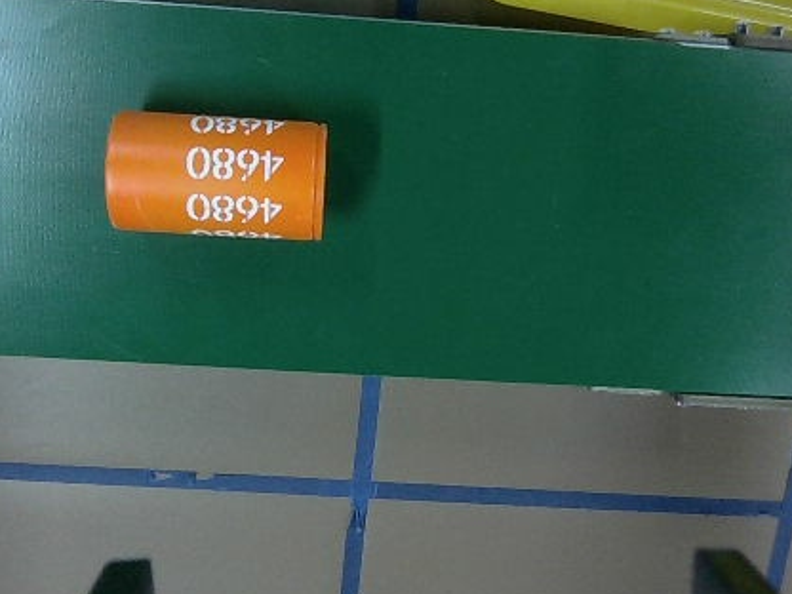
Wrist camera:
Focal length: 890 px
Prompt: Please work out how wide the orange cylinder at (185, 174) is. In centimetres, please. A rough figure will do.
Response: roughly 4cm

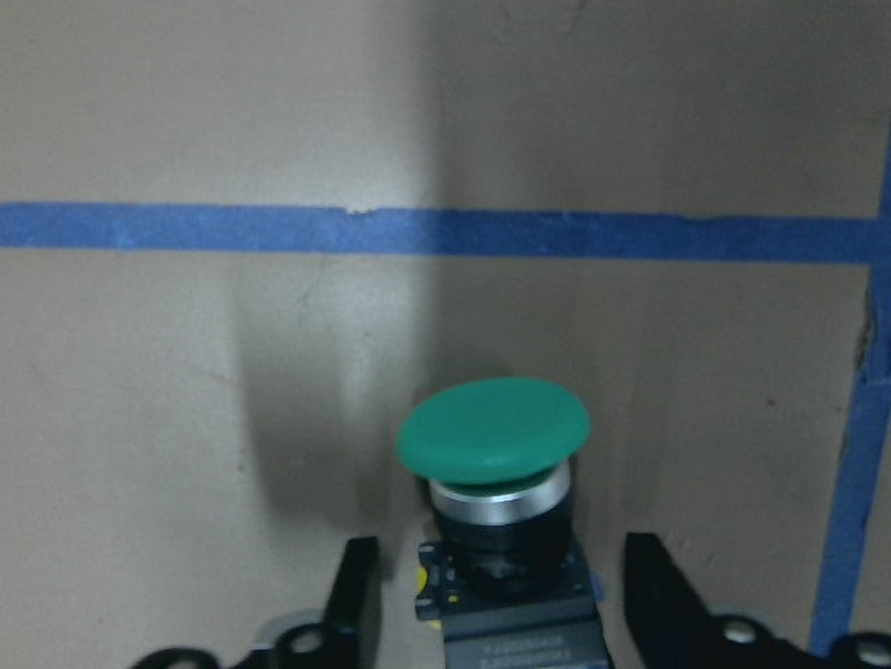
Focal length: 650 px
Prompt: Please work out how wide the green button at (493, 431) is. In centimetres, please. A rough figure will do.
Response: roughly 4cm

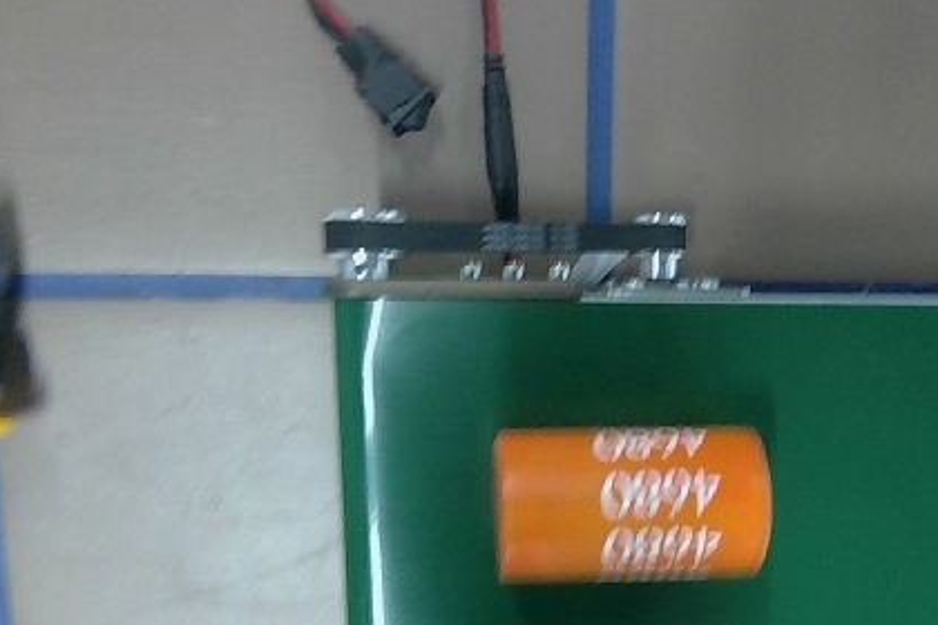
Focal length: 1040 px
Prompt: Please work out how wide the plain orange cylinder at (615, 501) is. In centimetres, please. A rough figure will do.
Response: roughly 5cm

